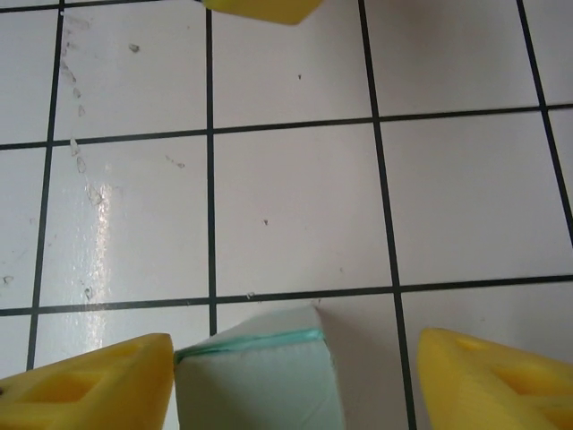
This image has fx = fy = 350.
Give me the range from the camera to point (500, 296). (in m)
Its depth is about 0.188 metres.
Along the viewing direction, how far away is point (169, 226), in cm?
About 20.3 centimetres.
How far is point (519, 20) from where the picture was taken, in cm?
Its depth is about 22.2 centimetres.
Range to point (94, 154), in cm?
It's 21.3 centimetres away.
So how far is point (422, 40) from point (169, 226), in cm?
approx 19.3 centimetres
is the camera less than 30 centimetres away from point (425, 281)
yes
